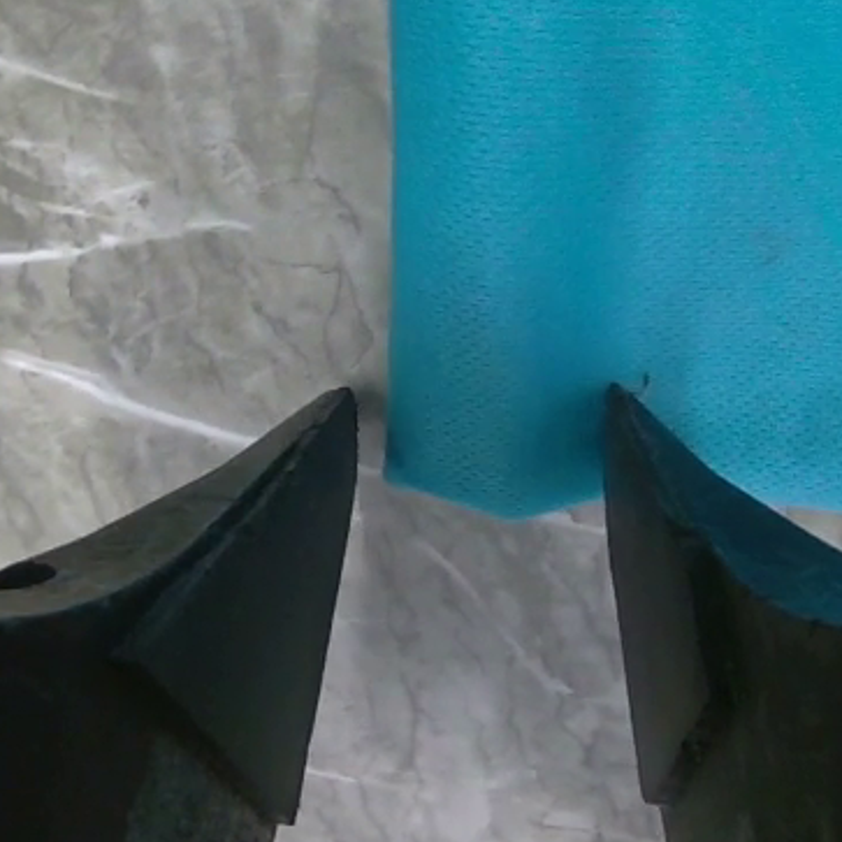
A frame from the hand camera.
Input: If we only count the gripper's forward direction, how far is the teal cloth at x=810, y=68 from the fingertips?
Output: ~27 mm
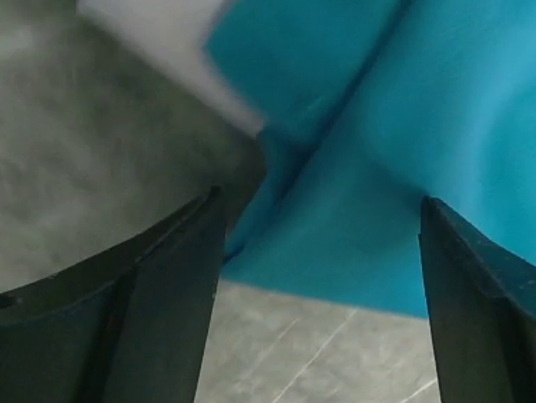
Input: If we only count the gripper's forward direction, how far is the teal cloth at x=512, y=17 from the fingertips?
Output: ~42 mm
